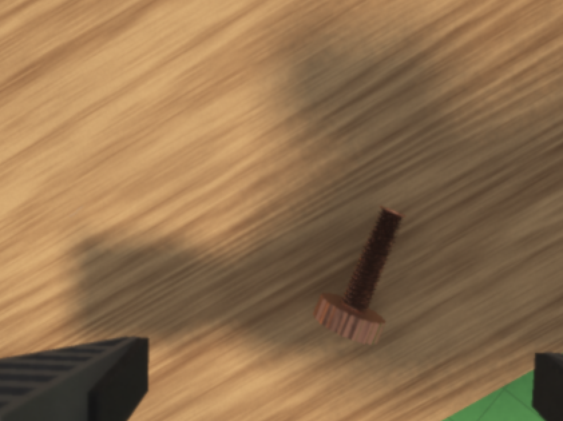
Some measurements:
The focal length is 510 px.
Say how far the bolt at (361, 286) is from pixel (454, 326). I need it in millimetres. Number only.

35

Could you work out the distance between pixel (107, 149) and pixel (544, 173), in millimetres? Number only.

127

Let me know the depth of the bolt at (361, 286). I need it in millimetres. Number only.

137

Judge whether pixel (236, 175) lies more than 60 mm away from the camera.

yep

Is the separation between pixel (150, 114) and the camera under 81 mm?

nope

Is pixel (107, 149) more than 250 mm from where the picture was taken?

nope

How much distance separates the camera from pixel (544, 173), in millimetres? Number only.

145

